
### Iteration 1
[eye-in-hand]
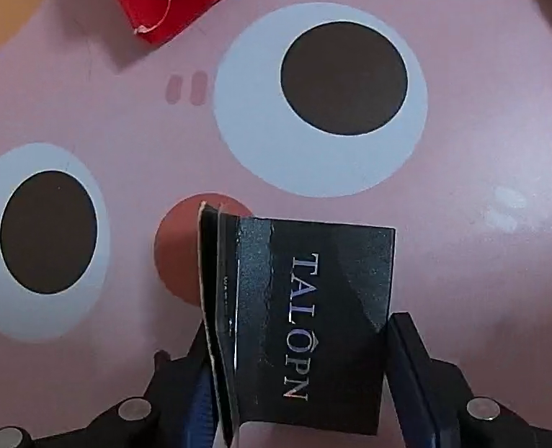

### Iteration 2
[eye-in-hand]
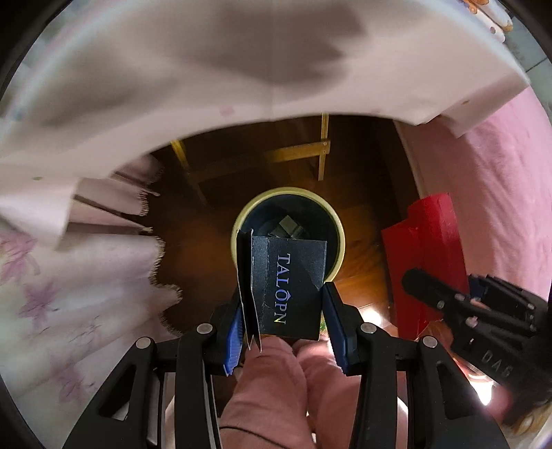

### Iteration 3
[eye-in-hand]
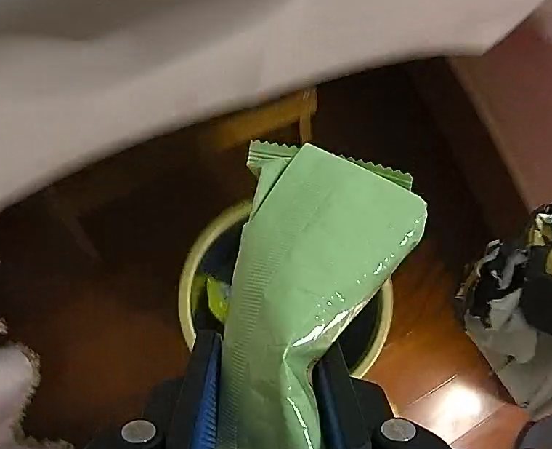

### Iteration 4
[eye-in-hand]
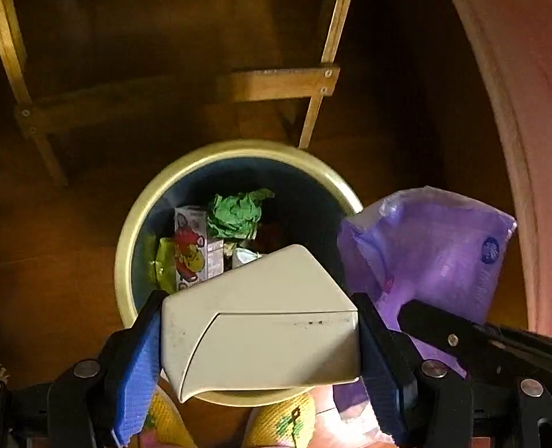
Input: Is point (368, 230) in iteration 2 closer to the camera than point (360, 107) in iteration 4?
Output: no
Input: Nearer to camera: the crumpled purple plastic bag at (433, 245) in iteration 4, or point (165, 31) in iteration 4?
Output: crumpled purple plastic bag at (433, 245) in iteration 4
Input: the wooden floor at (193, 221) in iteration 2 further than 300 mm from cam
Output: yes
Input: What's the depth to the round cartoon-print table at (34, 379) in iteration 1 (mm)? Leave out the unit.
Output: 131
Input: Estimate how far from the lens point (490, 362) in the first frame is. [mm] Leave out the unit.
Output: 124
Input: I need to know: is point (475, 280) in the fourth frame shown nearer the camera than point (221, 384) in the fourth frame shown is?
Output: no
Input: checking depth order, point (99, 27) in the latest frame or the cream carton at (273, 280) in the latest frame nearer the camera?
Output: cream carton at (273, 280) in the latest frame
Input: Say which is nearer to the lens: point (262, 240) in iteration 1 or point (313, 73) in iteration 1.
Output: point (262, 240) in iteration 1
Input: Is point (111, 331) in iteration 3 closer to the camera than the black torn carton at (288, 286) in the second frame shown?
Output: no
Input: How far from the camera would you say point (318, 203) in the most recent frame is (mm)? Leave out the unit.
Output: 416
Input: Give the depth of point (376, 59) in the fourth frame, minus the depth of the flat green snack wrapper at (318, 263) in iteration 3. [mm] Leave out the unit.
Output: 513
